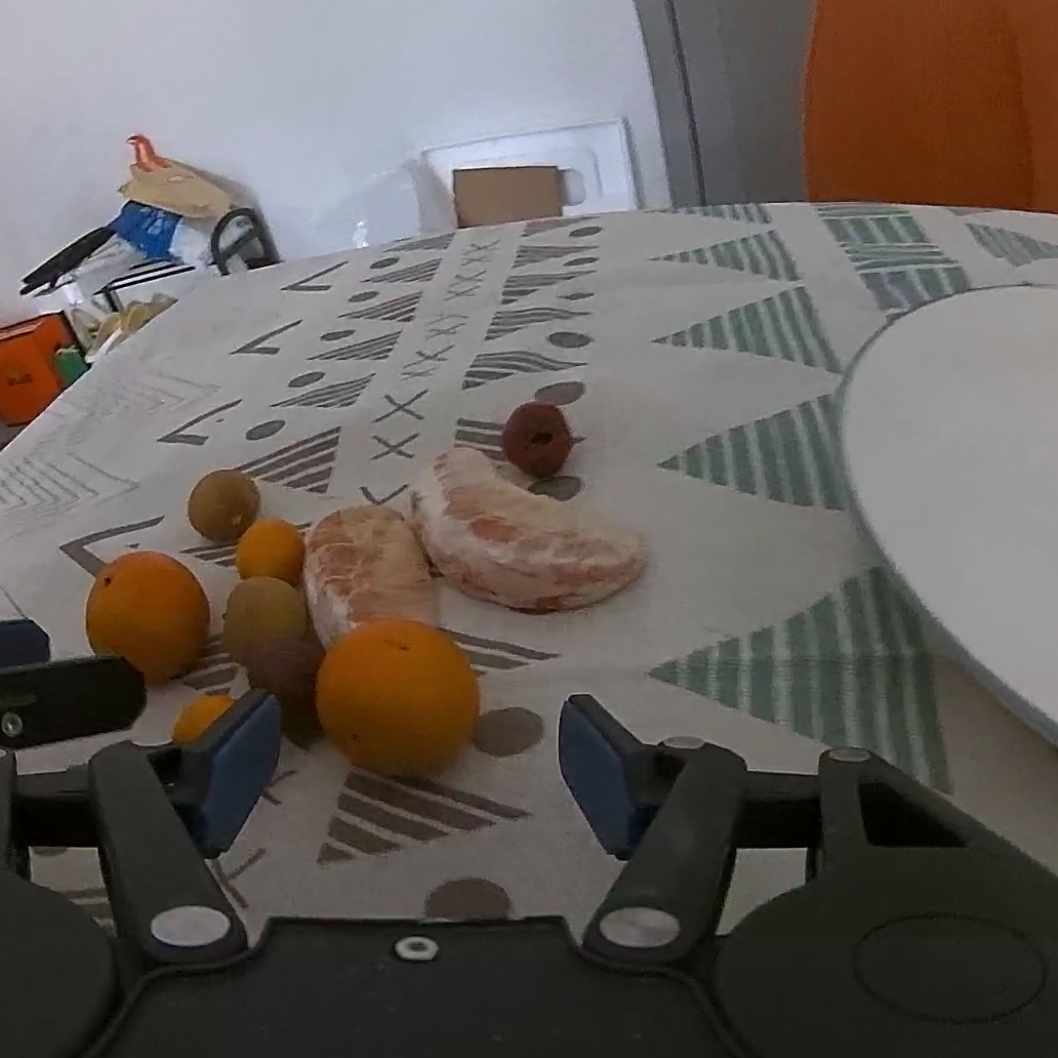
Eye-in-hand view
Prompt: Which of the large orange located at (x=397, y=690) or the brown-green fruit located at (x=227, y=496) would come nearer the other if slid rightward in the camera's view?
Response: the brown-green fruit

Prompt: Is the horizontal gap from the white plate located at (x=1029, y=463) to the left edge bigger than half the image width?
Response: yes

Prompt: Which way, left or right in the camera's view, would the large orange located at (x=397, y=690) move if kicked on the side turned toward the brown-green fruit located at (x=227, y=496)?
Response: right

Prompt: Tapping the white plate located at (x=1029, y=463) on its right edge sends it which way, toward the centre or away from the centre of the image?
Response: toward the centre

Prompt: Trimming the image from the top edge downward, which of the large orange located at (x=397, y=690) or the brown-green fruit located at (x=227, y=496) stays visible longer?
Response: the large orange

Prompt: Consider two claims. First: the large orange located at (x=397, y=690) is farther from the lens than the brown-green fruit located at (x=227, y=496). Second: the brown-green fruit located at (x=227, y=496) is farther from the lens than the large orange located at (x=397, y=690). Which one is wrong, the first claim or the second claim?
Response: the first claim

